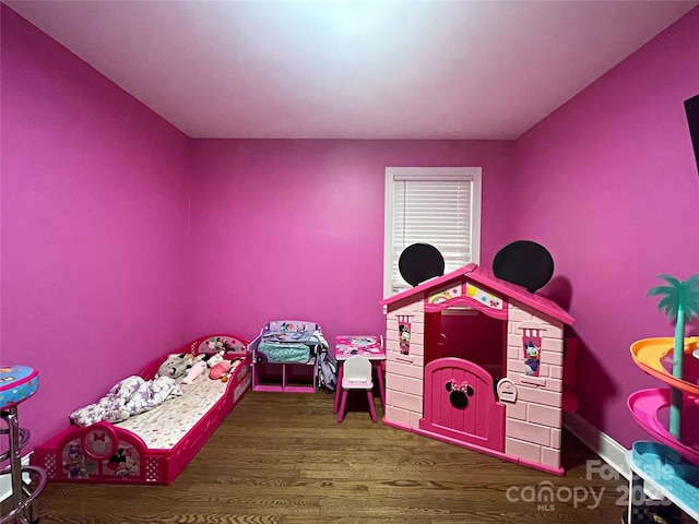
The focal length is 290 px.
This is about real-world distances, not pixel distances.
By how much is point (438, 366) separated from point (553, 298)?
3.74 feet

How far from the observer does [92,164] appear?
190 centimetres

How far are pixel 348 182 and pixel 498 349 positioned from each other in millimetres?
2270

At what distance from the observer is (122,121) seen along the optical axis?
2.14m

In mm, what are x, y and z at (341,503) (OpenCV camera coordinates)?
(-42, 1245, 1491)

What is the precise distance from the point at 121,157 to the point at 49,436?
1.85 meters

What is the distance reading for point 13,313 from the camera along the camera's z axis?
1.50 meters

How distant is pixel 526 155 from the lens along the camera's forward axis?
2699 mm

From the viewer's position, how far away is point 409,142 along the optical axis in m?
2.92

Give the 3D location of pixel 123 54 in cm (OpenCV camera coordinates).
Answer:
(-134, -124, 172)

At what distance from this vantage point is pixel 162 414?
2002 mm

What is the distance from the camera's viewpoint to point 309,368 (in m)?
2.95

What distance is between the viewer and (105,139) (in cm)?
200

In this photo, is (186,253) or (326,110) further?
(186,253)

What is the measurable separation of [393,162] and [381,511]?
2.71m

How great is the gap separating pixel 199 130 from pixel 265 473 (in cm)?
289

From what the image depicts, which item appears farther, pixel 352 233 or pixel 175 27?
pixel 352 233

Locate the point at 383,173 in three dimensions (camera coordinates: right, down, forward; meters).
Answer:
(0.35, -0.90, 2.92)

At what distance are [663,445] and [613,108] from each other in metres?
1.83

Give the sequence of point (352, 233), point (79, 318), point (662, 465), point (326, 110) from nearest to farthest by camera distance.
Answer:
point (662, 465) → point (79, 318) → point (326, 110) → point (352, 233)

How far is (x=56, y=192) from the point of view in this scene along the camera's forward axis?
168 cm

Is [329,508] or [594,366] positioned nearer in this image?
[329,508]

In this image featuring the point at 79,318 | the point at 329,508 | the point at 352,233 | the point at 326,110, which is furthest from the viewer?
the point at 352,233
